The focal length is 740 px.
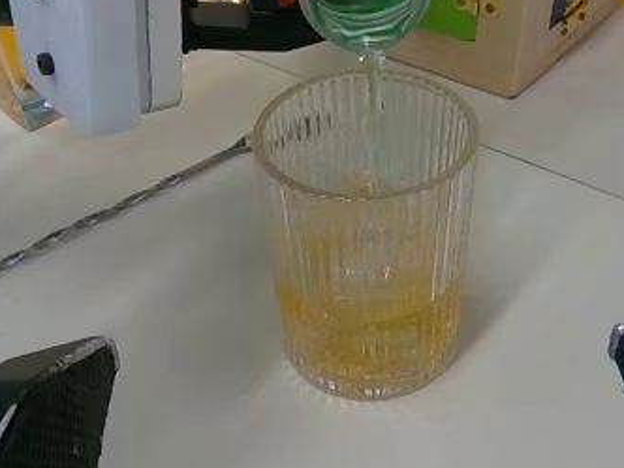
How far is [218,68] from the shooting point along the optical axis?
0.455 m

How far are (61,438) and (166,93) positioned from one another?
133 mm

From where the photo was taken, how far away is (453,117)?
0.779 feet

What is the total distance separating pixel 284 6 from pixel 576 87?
0.221 m

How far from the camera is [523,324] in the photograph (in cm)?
29.1

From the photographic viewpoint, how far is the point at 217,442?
0.259 m

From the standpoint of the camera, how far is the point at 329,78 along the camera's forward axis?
9.81 inches

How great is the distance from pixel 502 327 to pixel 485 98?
15.9 cm

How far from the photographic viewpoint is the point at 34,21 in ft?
0.626

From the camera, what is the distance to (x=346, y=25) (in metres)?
0.236

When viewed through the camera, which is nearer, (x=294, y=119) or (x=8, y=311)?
(x=294, y=119)

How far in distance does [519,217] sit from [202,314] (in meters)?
0.148

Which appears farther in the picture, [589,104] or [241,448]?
[589,104]

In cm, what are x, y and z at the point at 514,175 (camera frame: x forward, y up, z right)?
(35.9, 2.7, 9.5)

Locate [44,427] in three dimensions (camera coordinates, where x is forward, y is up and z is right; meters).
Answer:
(0.075, -0.020, -0.028)

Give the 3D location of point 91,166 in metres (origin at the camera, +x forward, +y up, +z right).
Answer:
(0.388, 0.035, -0.116)

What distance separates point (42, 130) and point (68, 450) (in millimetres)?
365

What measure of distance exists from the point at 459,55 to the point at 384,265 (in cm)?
21.6

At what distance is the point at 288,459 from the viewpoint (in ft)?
0.829

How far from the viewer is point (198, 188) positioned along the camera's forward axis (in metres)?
0.368

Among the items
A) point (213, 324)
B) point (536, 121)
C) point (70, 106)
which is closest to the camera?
point (70, 106)

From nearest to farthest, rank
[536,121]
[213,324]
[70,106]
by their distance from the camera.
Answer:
[70,106] < [213,324] < [536,121]

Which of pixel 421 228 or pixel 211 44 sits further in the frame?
pixel 211 44
